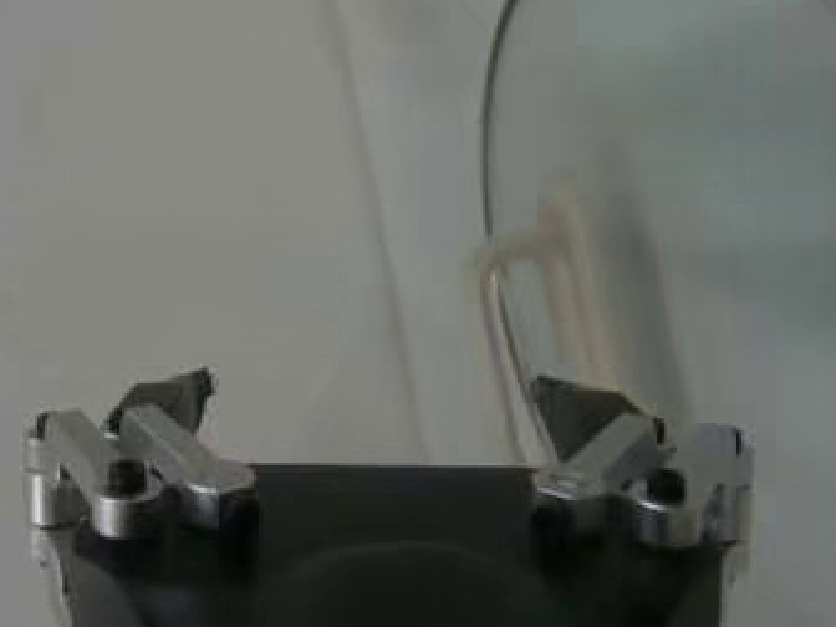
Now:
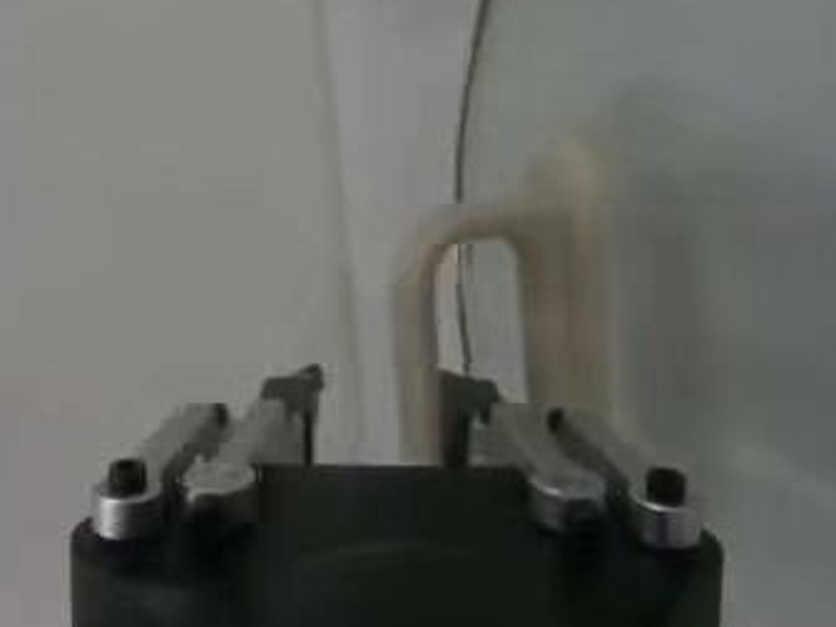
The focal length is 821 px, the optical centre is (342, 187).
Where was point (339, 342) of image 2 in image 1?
[390, 356]
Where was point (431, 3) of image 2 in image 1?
[446, 65]
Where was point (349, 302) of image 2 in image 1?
[395, 313]
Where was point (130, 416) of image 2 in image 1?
[216, 430]
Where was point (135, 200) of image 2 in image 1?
[204, 243]
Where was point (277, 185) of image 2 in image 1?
[324, 218]
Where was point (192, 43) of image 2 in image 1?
[241, 104]
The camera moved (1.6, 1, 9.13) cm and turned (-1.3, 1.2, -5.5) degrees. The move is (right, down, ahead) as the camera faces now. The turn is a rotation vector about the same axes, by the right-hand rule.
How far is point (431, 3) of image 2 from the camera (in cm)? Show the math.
Match in image 1: (446, 65)
Lens distortion: small
With the camera's turn undone = (446, 65) rotated by (1.3, -1.2, 5.5) degrees = (441, 56)
Parallax in y = 56 - 3 = 53 px
Pixels from centre = 56 - 187 = -131 px
Depth = (focal length * move down - pixels from centre * move ahead) / parallax = (821 * 1 - (-131) * 9.13) / 53 = (821 - (-1196.03)) / 53 = 2017.03 / 53 = 38.1 cm
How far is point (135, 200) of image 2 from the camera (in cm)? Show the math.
Match in image 1: (204, 243)
Lens distortion: small
With the camera's turn undone = (204, 243) rotated by (1.3, -1.2, 5.5) degrees = (183, 210)
Parallax in x = 183 - 135 = 48 px
Pixels from centre = 183 - 342 = -159 px
Depth = (focal length * move right - pixels from centre * move ahead) / parallax = (821 * 1.6 - (-159) * 9.13) / 48 = (1313.6 - (-1451.67)) / 48 = 2765.27 / 48 = 57.6 cm
